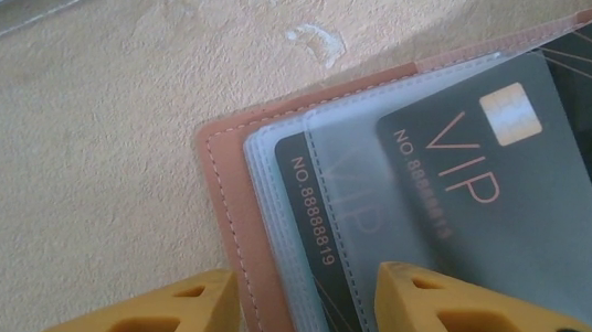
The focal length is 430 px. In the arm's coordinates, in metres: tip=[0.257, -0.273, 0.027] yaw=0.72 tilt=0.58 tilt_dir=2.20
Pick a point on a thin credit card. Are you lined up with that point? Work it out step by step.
Thin credit card: at (295, 160)
Where the gripper would land: (304, 281)
Offset right in the image ~ -0.003 m
Offset up in the image ~ 0.027 m
Image right, in the arm's axes = (cos(yaw), sin(yaw)) = (cos(0.72), sin(0.72)) = (0.752, 0.659)
Image up, in the arm's axes = (-sin(yaw), cos(yaw)) = (-0.659, 0.752)
Move = offset right * image right + offset up * image up = -0.003 * (0.752, 0.659) + 0.027 * (-0.659, 0.752) = (-0.020, 0.018) m
Goal = tip + move = (0.257, -0.273) + (-0.020, 0.018) = (0.237, -0.255) m
Distance to move = sqrt((-0.020)**2 + 0.018**2) = 0.027 m
Lined up (within 0.02 m)? 0.027 >= 0.02, so no
